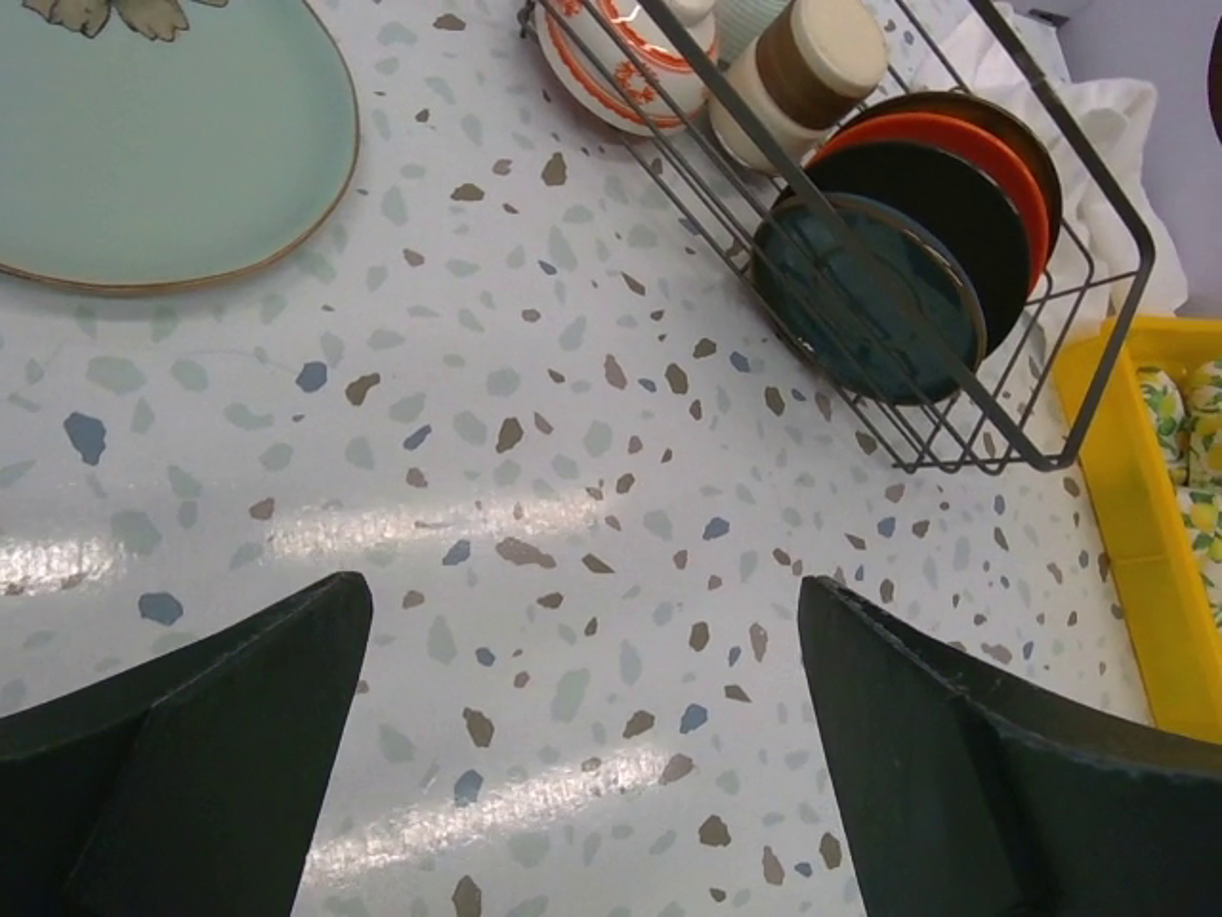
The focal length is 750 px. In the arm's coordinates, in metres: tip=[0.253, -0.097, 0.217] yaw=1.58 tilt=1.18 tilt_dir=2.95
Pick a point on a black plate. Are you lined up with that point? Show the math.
Black plate: pixel (927, 182)
Going straight down, the gripper lands at: (388, 643)
Offset right in the picture ≈ 0.225 m
Offset up in the picture ≈ 0.228 m
Picture right, in the arm's axes = (cos(yaw), sin(yaw)) = (cos(1.58), sin(1.58)) = (-0.009, 1.000)
Picture up, in the arm's axes = (-sin(yaw), cos(yaw)) = (-1.000, -0.009)
Move = offset right × picture right + offset up × picture up = 0.225 × (-0.009, 1.000) + 0.228 × (-1.000, -0.009) = (-0.230, 0.223) m
Goal = tip + move = (0.253, -0.097) + (-0.230, 0.223) = (0.023, 0.126) m
Length of the move = √((-0.230)² + 0.223²) = 0.320 m
Lined up (within 0.02 m)? 0.320 ≥ 0.02, so no
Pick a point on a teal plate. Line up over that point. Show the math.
Teal plate: pixel (172, 163)
Going straight down, the gripper lands at: (388, 643)
Offset right in the picture ≈ -0.114 m
Offset up in the picture ≈ 0.204 m
Picture right, in the arm's axes = (cos(yaw), sin(yaw)) = (cos(1.58), sin(1.58)) = (-0.009, 1.000)
Picture up, in the arm's axes = (-sin(yaw), cos(yaw)) = (-1.000, -0.009)
Move = offset right × picture right + offset up × picture up = -0.114 × (-0.009, 1.000) + 0.204 × (-1.000, -0.009) = (-0.203, -0.116) m
Goal = tip + move = (0.253, -0.097) + (-0.203, -0.116) = (0.050, -0.213) m
Length of the move = √((-0.203)² + (-0.116)²) = 0.234 m
Lined up before moving (within 0.02 m)? 0.234 ≥ 0.02, so no
